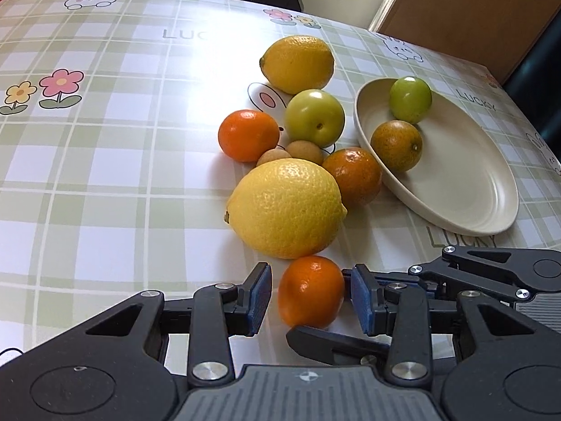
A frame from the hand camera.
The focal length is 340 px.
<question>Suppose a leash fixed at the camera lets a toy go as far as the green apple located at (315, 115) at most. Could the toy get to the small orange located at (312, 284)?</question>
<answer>yes</answer>
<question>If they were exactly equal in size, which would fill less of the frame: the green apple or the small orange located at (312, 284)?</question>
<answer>the green apple</answer>
